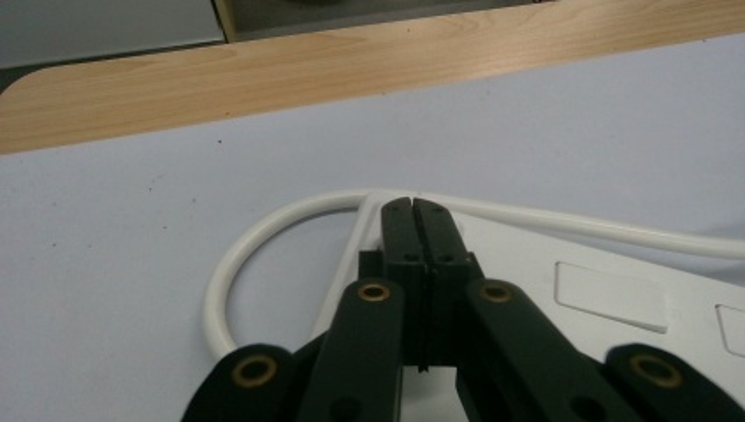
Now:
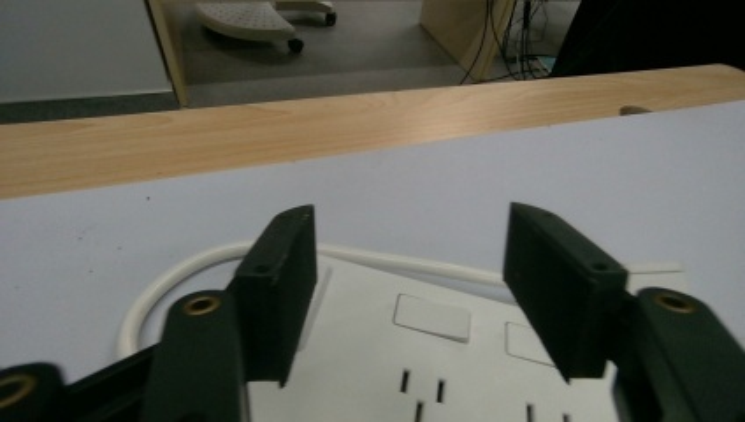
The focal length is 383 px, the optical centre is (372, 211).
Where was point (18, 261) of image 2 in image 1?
[88, 215]
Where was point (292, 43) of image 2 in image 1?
out of view
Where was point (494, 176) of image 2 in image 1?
[639, 107]
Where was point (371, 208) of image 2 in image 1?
[485, 149]
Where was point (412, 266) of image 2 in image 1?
[556, 223]
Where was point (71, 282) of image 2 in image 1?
[145, 240]
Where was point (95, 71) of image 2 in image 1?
[149, 21]
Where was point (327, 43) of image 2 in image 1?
out of view
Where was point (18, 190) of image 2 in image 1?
[84, 137]
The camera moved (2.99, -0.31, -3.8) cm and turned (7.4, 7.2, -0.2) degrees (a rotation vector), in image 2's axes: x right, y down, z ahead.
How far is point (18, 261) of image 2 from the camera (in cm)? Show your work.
In image 1: (88, 215)
Lens distortion: small
Without the rotation = (88, 215) rotated by (-7.4, -7.2, 0.2) degrees = (2, 267)
Shift in x = 2 - 18 = -16 px
Pixels from centre = 2 - 372 = -370 px
Depth = (focal length * move right - pixels from centre * move ahead) / shift = (383 * 2.99 - (-370) * (-3.8)) / (-16) = (1145.17 - 1406) / (-16) = -260.83 / (-16) = 16.3 cm
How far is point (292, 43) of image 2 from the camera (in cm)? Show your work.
In image 1: out of view, so can't triangulate
Depth by eye ≈ 161.9 cm
